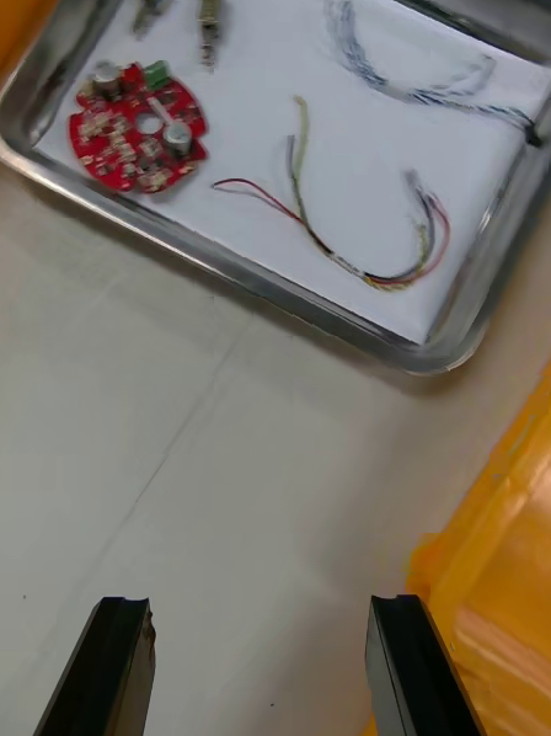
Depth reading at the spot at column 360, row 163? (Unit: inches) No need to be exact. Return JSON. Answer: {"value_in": 13}
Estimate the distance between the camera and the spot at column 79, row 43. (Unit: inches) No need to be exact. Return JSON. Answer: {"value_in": 13}
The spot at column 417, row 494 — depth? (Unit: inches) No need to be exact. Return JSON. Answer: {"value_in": 13}
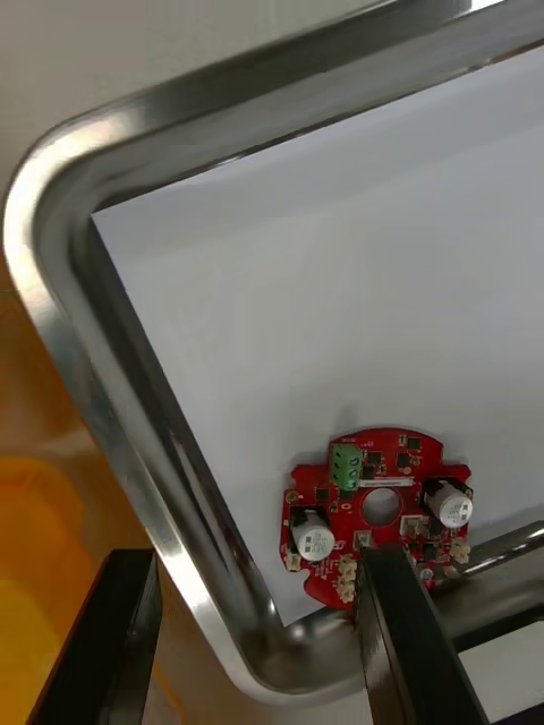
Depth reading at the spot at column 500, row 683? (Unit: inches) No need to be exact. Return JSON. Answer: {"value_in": 10}
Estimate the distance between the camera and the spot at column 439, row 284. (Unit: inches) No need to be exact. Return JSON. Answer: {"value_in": 7}
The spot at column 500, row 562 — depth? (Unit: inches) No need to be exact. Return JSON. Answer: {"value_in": 9}
